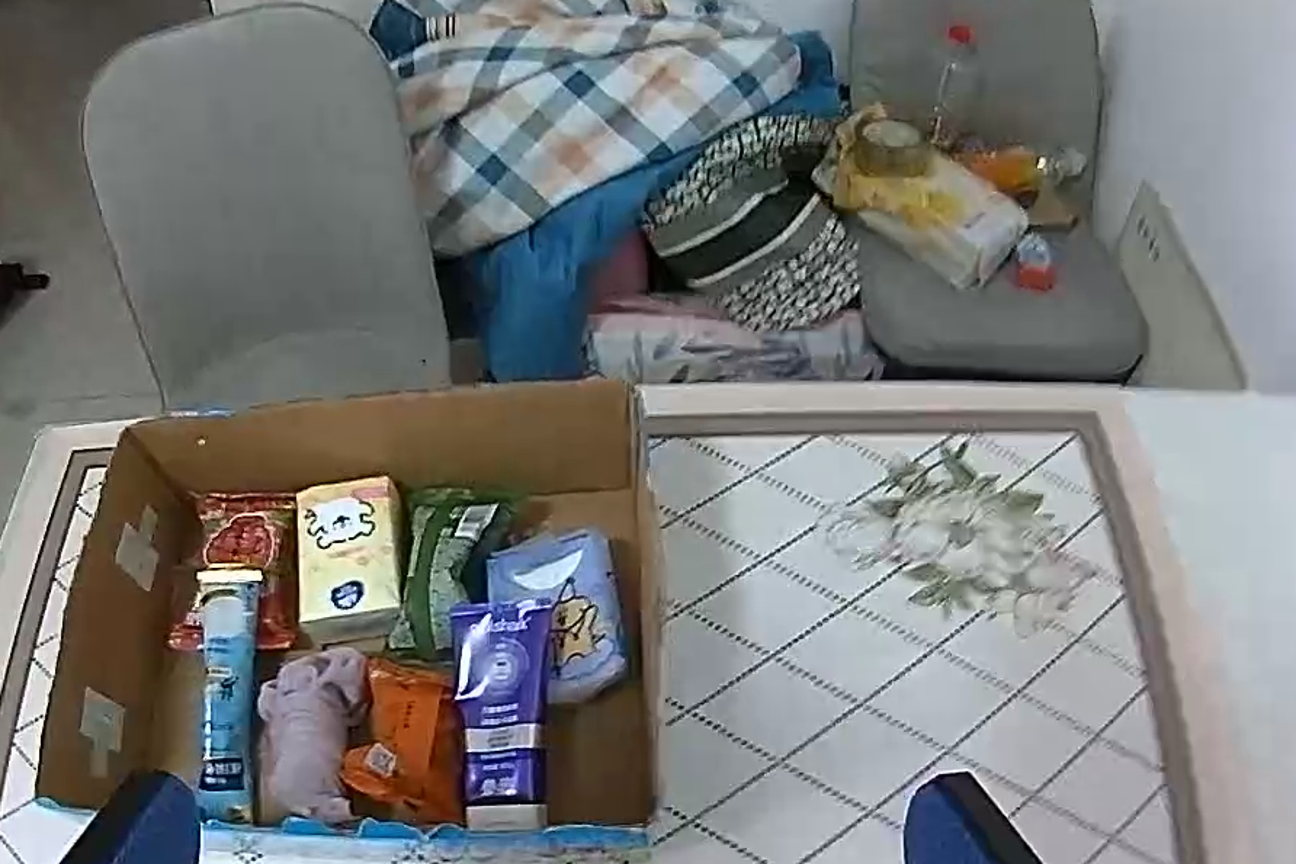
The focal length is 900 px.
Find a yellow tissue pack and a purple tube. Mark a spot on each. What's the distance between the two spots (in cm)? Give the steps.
Yellow tissue pack: at (349, 555), depth ≈ 54.1 cm
Purple tube: at (501, 712), depth ≈ 48.6 cm
Offset in the image plane ≈ 12.8 cm
Depth offset = 54.1 − 48.6 = 5.5 cm
Straight-line distance = √(offset in the image plane² + depth offset²) = √(12.8² + 5.5²) = 13.9 cm
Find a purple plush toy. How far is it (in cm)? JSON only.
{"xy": [310, 712], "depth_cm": 49.7}
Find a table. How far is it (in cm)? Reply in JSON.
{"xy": [993, 704], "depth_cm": 49.7}
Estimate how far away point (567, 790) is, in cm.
49.4
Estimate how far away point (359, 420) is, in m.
0.54
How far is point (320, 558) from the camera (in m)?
0.54
